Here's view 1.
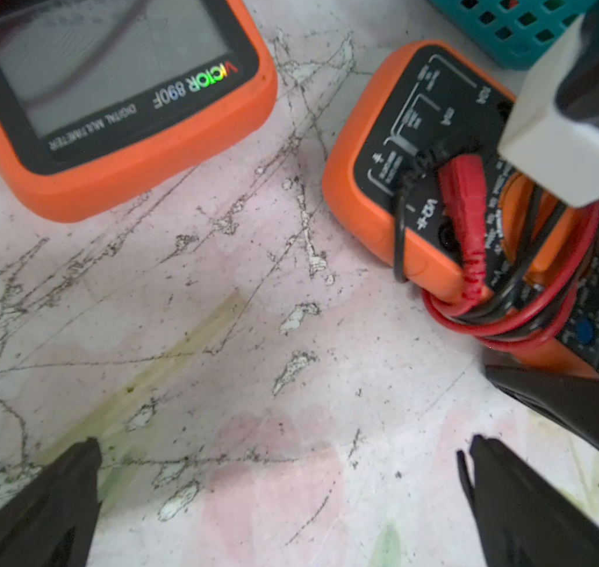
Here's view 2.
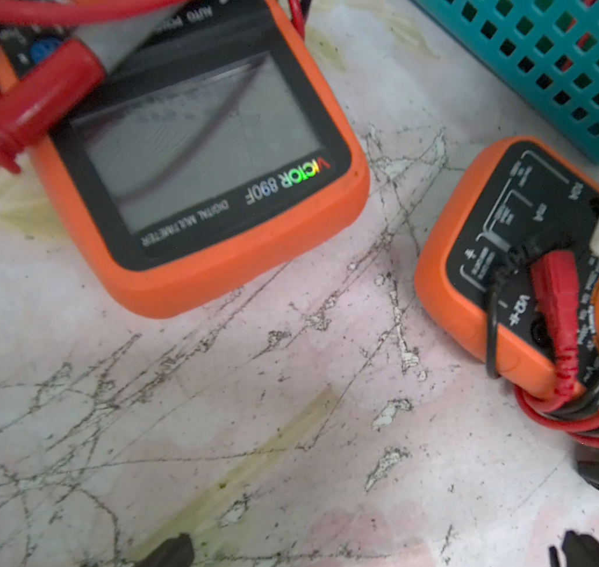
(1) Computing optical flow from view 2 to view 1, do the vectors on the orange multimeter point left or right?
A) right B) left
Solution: B)
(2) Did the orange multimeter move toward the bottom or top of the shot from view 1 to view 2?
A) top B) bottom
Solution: B)
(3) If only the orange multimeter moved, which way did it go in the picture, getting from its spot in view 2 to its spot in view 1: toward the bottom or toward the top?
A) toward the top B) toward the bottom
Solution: A)
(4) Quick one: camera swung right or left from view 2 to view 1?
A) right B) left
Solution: A)
